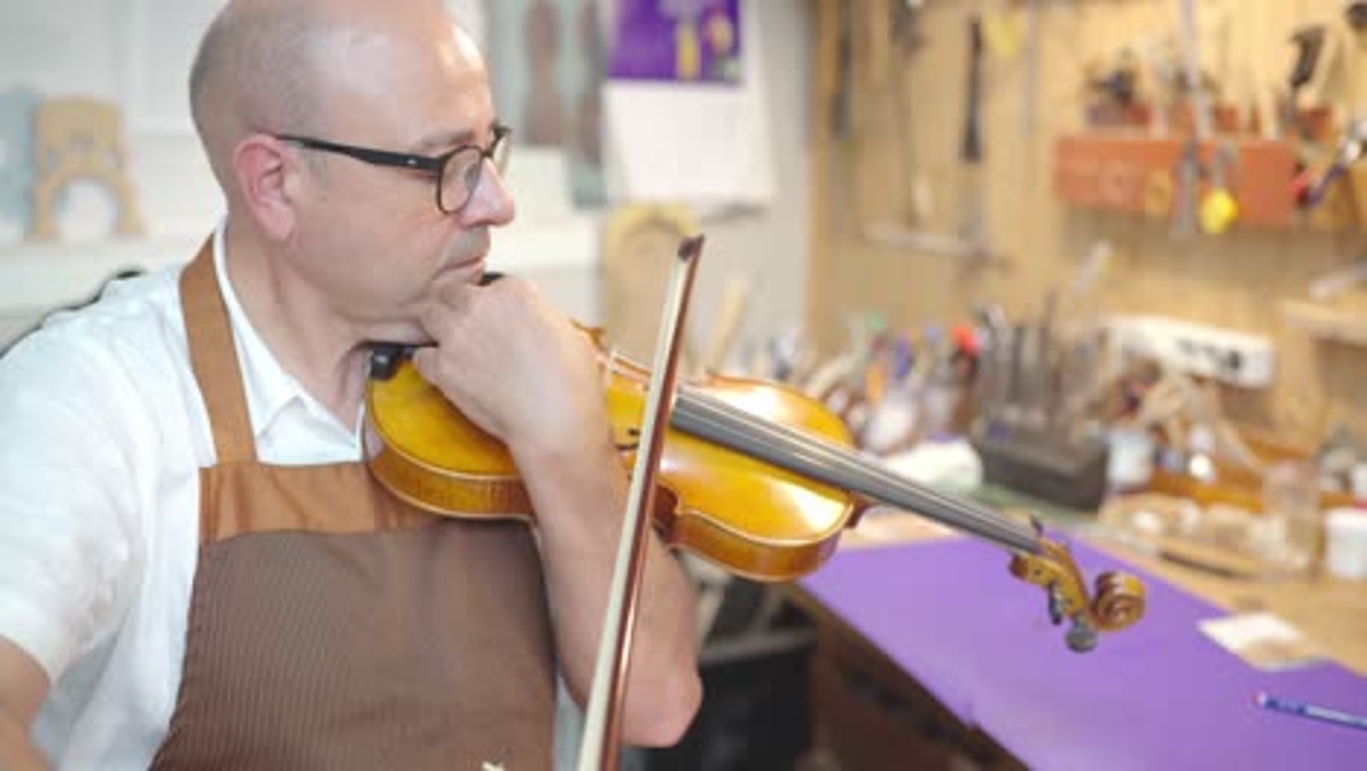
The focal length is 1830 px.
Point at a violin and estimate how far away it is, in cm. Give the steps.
Position in the image: (720, 483)
Opposite edges: (369, 407), (1140, 588)
Apparent size = √((1140 − 369)² + (588 − 407)²) = 792 px
True size ≈ 53.4 cm
Depth = focal length × true size / apparent size = 1830 × 53.4 / 792 = 123.4 cm
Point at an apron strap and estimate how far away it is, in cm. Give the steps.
Position in the image: (217, 360)
Opposite edges: (200, 249), (238, 462)
Apparent size = √((238 − 200)² + (462 − 249)²) = 216 px
True size ≈ 14.0 cm
Depth = focal length × true size / apparent size = 1830 × 14.0 / 216 = 118.6 cm
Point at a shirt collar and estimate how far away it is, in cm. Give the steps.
Position in the image: (255, 354)
Opposite edges: (214, 232), (278, 416)
Apparent size = √((278 − 214)² + (416 − 232)²) = 195 px
True size ≈ 12.7 cm
Depth = focal length × true size / apparent size = 1830 × 12.7 / 195 = 119.2 cm
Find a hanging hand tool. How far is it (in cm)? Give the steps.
Position in the image: (974, 144)
Opposite edges: (971, 240), (974, 16)
Apparent size = √((974 − 971)² + (240 − 16)²) = 224 px
True size ≈ 26.1 cm
Depth = focal length × true size / apparent size = 1830 × 26.1 / 224 = 213.2 cm
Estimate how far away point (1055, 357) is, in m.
1.85
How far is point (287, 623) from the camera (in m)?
1.14
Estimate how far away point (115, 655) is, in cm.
112.4
